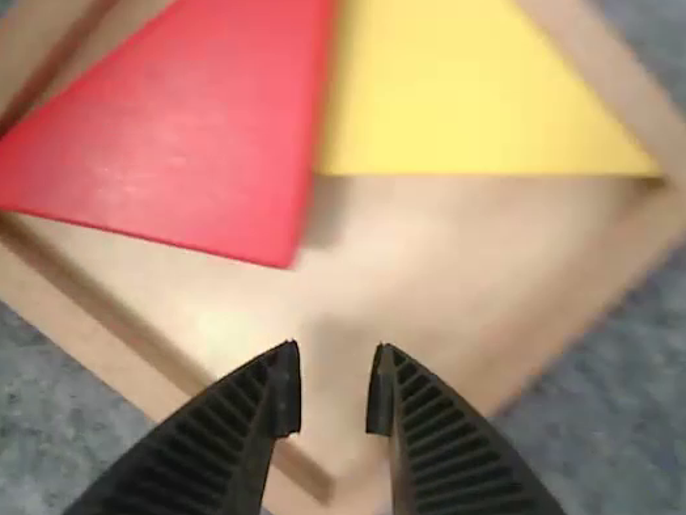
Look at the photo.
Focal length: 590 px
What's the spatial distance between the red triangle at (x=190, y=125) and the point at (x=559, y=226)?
~0.078 m.

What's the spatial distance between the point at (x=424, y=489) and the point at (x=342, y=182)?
~0.062 m.

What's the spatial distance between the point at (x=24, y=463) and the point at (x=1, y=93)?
~0.082 m.

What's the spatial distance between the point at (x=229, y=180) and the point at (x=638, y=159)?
~0.080 m.

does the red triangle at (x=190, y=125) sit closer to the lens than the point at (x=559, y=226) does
Yep.

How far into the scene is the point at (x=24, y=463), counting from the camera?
~0.135 m.

